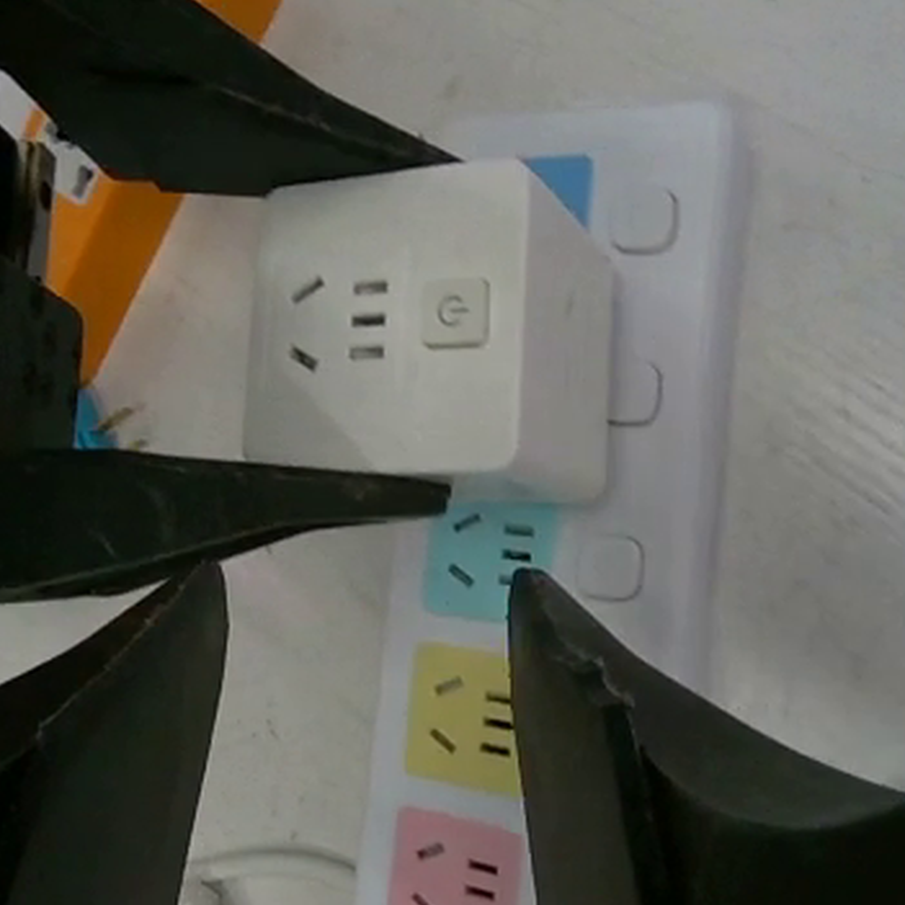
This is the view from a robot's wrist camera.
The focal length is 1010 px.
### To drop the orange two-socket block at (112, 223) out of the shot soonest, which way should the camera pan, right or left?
Right.

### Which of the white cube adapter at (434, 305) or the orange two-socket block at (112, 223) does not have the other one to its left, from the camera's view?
The orange two-socket block.

